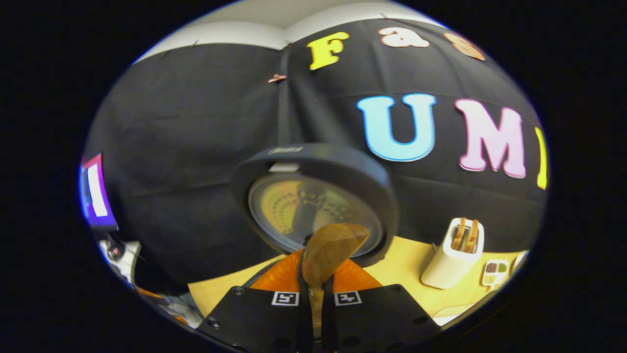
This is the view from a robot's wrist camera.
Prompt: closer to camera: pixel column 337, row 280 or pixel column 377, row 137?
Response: Pixel column 337, row 280.

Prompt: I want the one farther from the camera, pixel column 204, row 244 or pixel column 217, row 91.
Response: Pixel column 204, row 244.

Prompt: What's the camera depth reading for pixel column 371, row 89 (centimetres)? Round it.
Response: 54cm.

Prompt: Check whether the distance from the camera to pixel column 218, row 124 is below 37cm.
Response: No.

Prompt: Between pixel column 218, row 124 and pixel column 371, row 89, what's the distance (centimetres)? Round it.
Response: 82cm.

